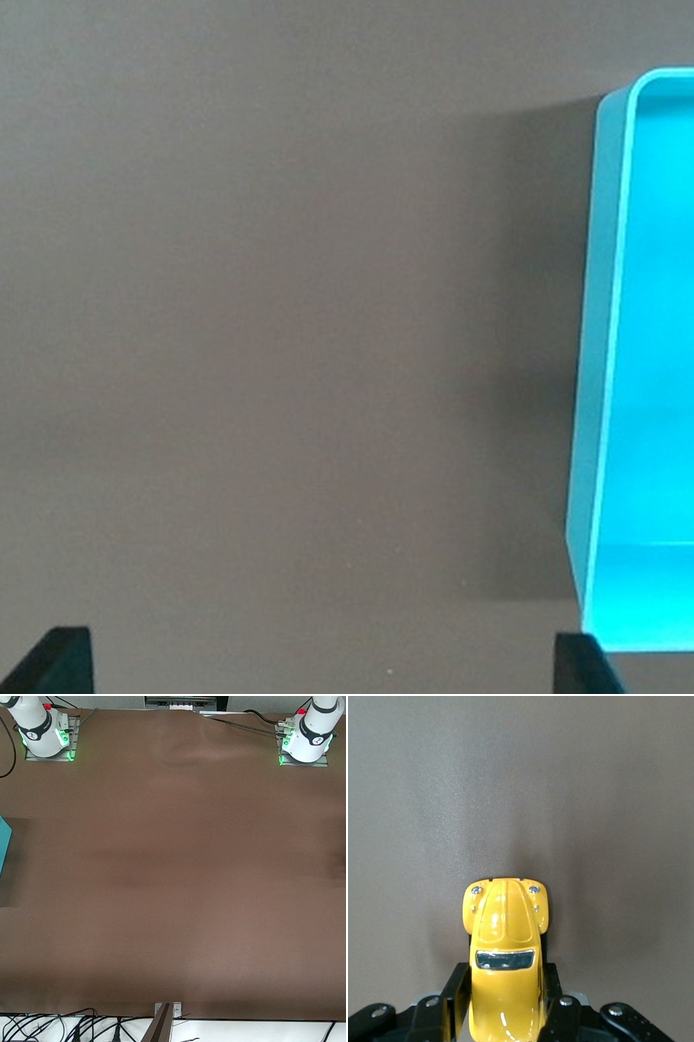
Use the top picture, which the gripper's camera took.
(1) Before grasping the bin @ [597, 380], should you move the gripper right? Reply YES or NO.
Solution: YES
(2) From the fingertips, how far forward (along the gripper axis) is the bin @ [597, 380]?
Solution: Around 259 mm forward.
